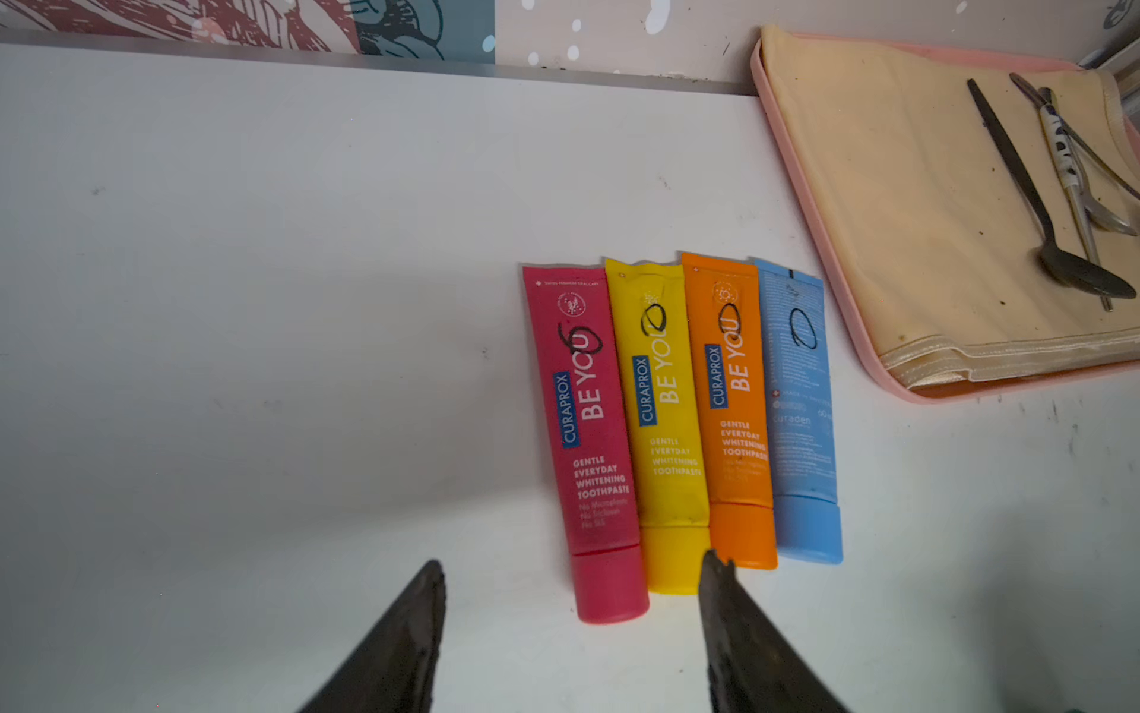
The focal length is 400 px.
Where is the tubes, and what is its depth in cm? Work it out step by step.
Location: (670, 419)
Edges: (644, 264), (687, 595)
Size in pixels = √((687 − 644)² + (595 − 264)²) = 334 px
Actual size ≈ 14.6 cm
Depth = focal length × actual size / size in pixels = 400 × 14.6 / 334 = 17.5 cm
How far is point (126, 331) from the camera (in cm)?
16.8
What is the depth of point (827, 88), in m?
0.29
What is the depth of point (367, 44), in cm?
26.3
